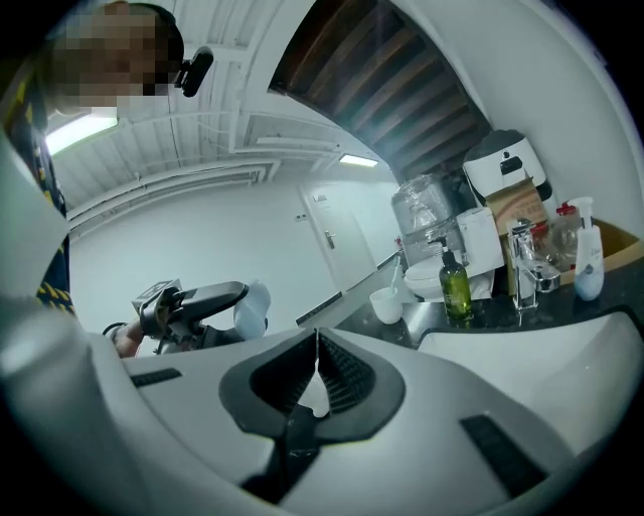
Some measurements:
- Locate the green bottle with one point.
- (454,288)
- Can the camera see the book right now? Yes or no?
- no
